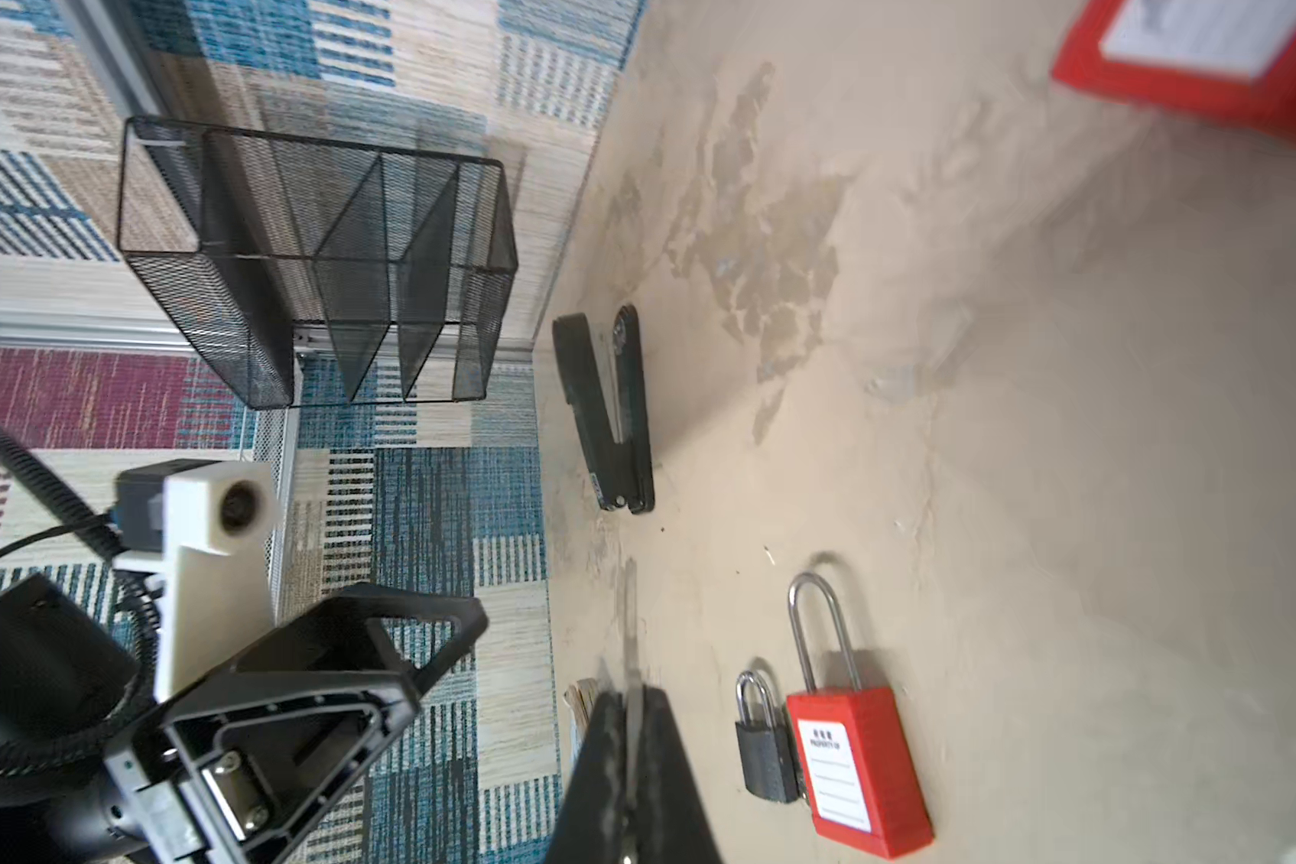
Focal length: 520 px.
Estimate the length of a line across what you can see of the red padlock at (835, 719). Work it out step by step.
Real span ≈ 4.0 cm
Endpoints: (795, 731), (895, 702)
Span in pixels = sqrt((895 - 795)^2 + (731 - 702)^2) = 104 px
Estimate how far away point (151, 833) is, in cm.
17.8
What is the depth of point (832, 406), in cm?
21.1
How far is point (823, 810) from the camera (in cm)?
19.0
